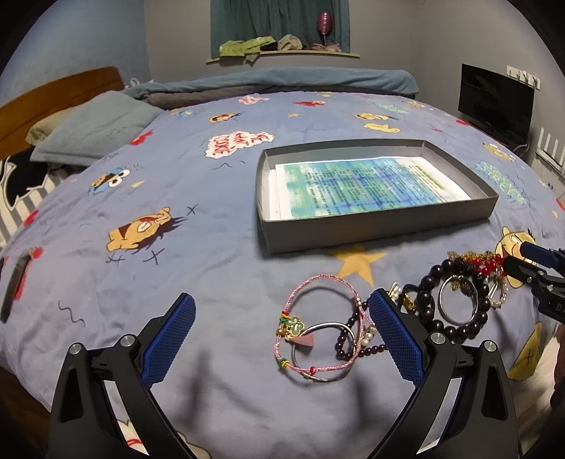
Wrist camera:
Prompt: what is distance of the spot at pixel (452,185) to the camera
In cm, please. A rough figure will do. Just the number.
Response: 25

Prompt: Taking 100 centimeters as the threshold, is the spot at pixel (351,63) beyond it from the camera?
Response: yes

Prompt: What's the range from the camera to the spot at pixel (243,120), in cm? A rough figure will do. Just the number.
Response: 59

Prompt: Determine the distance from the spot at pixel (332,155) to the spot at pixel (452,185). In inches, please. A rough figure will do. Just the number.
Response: 8

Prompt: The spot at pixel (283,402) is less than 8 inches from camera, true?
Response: yes

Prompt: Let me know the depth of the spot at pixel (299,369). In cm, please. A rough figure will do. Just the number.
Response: 12

